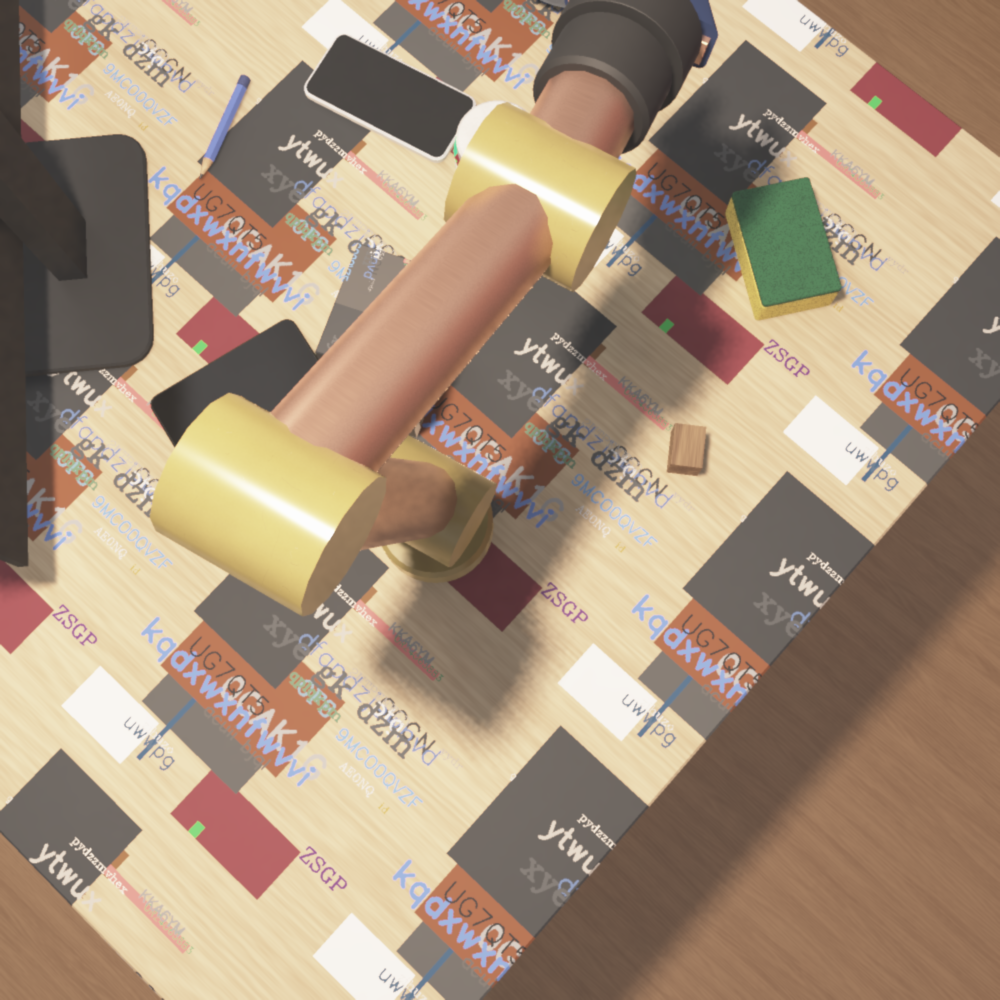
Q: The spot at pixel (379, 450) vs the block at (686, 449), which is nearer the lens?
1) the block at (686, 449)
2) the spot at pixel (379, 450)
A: 2
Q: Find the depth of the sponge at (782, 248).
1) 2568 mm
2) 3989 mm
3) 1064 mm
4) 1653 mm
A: 3
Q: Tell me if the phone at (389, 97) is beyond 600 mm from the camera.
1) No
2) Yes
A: 2
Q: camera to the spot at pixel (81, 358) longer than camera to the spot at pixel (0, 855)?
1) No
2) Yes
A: 1
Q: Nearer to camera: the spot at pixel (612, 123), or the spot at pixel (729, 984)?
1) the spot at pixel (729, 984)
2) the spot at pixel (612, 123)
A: 2
